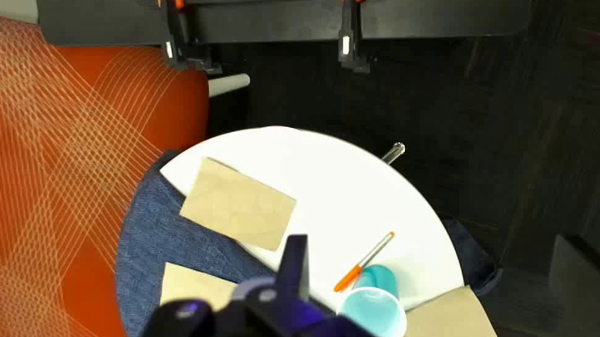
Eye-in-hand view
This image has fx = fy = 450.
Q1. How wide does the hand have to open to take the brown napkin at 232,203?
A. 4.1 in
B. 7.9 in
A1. A. 4.1 in

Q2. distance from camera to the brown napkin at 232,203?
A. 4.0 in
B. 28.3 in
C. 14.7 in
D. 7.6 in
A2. B. 28.3 in

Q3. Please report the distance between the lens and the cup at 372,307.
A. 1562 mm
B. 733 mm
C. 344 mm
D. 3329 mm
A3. B. 733 mm

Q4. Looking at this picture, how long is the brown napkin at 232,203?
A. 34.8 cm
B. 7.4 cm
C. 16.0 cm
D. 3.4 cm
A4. C. 16.0 cm

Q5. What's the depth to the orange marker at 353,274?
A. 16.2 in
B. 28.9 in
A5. B. 28.9 in

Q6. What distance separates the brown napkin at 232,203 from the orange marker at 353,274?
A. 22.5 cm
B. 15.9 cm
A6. A. 22.5 cm

